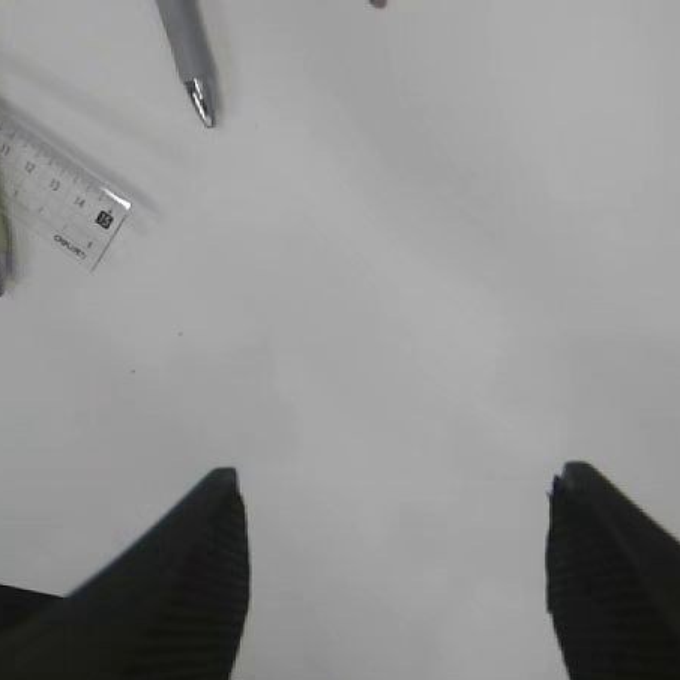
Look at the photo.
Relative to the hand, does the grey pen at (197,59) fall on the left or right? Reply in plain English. Should be left.
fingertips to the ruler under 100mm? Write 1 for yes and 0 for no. 0
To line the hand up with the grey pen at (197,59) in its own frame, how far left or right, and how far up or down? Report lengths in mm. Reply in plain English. It's 63mm to the left and 53mm up.
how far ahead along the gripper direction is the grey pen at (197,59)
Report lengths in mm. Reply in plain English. Around 168mm to go.
